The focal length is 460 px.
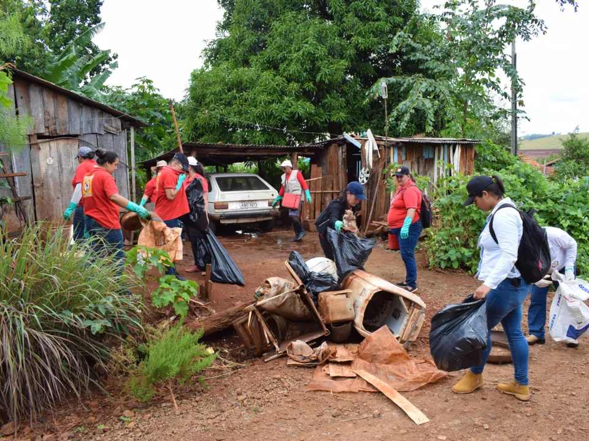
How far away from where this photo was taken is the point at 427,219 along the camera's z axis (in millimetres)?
5818

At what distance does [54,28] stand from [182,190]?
62.2ft

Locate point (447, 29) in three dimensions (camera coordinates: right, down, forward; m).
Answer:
(4.93, -6.18, 14.74)

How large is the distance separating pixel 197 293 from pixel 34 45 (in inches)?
407

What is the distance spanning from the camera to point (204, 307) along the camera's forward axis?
5.09 metres

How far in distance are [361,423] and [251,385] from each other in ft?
3.38

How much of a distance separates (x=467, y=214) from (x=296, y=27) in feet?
31.6

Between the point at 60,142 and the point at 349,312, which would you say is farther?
the point at 60,142

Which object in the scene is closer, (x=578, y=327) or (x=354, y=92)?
(x=578, y=327)

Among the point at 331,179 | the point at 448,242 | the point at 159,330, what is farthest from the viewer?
the point at 331,179

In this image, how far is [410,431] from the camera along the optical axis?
303 cm

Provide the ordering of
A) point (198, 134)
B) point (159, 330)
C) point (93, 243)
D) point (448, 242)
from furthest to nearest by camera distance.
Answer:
point (198, 134)
point (448, 242)
point (93, 243)
point (159, 330)

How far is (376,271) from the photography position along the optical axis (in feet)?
24.6

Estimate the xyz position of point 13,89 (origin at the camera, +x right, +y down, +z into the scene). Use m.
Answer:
(-4.62, -2.16, 7.64)

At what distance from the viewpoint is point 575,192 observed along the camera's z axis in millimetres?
7546

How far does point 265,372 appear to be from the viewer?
4044 mm

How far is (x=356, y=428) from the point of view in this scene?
3.11m

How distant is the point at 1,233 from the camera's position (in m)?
3.87

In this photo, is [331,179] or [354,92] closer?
[331,179]

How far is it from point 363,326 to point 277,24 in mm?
12138

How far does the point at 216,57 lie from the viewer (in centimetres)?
1691

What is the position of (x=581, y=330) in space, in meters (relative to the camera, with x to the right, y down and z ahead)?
(2.70, 1.04, 4.28)

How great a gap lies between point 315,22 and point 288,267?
1168 cm
